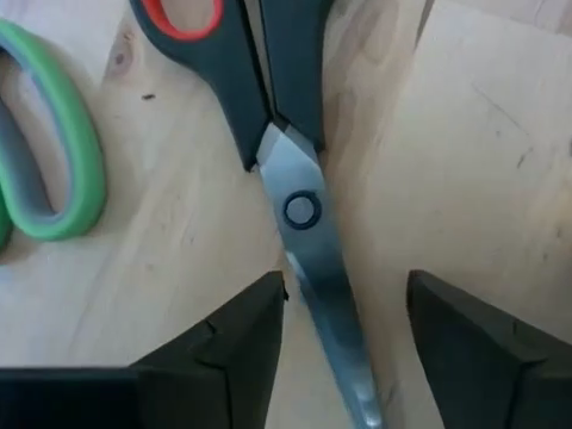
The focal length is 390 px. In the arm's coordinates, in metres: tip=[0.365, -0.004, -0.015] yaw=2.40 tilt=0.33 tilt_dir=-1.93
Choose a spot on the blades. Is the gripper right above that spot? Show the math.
Blades: at (328, 280)
Spot straight below the gripper: (348, 285)
Error right in the image ≈ -0.005 m
Error up in the image ≈ 0.002 m
Image right, in the arm's axes = (cos(yaw), sin(yaw)) = (cos(2.40), sin(2.40)) = (-0.737, 0.675)
Image up, in the arm's axes = (-sin(yaw), cos(yaw)) = (-0.675, -0.737)
Move = error right × image right + error up × image up = -0.005 × (-0.737, 0.675) + 0.002 × (-0.675, -0.737) = (0.002, -0.005) m
New position = tip + move = (0.365, -0.004) + (0.002, -0.005) = (0.367, -0.009) m
Distance to move = √(0.002² + (-0.005)²) = 0.005 m
Lined up (within 0.02 m)? 0.005 < 0.02, so yes
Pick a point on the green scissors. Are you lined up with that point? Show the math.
Green scissors: at (1, 155)
Spot straight below the gripper: (348, 285)
Error right in the image ≈ -0.101 m
Error up in the image ≈ 0.038 m
Image right, in the arm's axes = (cos(yaw), sin(yaw)) = (cos(2.40), sin(2.40)) = (-0.737, 0.675)
Image up, in the arm's axes = (-sin(yaw), cos(yaw)) = (-0.675, -0.737)
Move = error right × image right + error up × image up = -0.101 × (-0.737, 0.675) + 0.038 × (-0.675, -0.737) = (0.049, -0.096) m
New position = tip + move = (0.365, -0.004) + (0.049, -0.096) = (0.414, -0.100) m
Distance to move = √(0.049² + (-0.096)²) = 0.108 m
Lined up (within 0.02 m)? 0.108 ≥ 0.02, so no
